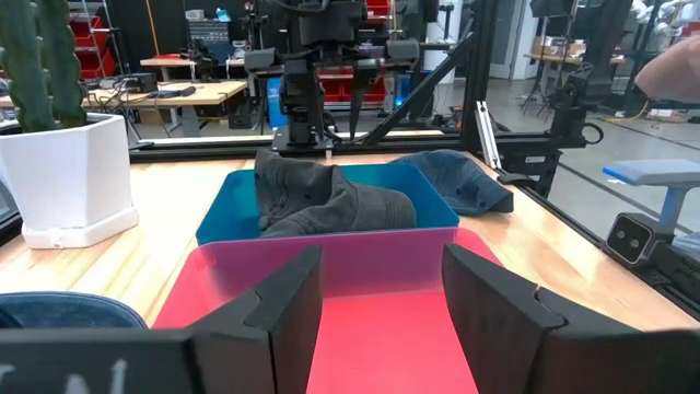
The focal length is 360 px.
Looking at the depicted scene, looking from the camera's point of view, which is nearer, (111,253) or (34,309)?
(34,309)

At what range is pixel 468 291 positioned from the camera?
86 millimetres

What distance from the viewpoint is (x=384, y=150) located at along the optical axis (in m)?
0.78

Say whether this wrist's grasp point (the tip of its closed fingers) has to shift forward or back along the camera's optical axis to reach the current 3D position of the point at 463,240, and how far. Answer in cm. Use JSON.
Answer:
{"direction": "forward", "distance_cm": 23.1}

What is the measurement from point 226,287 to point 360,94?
0.24 metres

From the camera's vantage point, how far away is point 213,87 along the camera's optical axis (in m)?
2.31

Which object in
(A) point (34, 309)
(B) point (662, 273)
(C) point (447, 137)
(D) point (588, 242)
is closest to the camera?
(A) point (34, 309)

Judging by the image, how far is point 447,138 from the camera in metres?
0.82

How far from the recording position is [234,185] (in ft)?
1.59

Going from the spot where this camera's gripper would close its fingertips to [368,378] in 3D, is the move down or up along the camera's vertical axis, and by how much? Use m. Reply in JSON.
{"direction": "down", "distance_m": 0.118}

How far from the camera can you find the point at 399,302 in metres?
0.35

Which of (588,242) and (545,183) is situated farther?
(545,183)

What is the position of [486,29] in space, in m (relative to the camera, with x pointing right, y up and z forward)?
(0.259, 0.335, 0.684)

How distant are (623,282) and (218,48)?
5.05 m

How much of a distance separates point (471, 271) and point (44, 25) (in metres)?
0.50

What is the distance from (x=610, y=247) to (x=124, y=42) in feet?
17.94

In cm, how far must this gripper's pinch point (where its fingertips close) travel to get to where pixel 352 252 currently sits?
23.7

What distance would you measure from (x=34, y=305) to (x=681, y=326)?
55.6cm

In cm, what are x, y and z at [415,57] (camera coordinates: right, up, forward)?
(6.5, 15.0, 36.8)

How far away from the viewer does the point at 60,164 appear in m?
0.39

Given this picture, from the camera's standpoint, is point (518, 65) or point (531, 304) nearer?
point (531, 304)

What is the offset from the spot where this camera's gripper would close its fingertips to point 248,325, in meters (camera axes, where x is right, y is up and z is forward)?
(-0.028, -0.002, -0.049)

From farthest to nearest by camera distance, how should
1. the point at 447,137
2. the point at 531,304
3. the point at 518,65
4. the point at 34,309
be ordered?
the point at 518,65 > the point at 447,137 > the point at 34,309 > the point at 531,304

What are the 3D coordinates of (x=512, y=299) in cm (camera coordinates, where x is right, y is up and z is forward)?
(3.1, -1.9, 6.9)

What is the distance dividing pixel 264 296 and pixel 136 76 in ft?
7.96

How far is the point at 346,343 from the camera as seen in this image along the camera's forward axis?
11.97 inches

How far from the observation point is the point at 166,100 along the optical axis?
1.84m
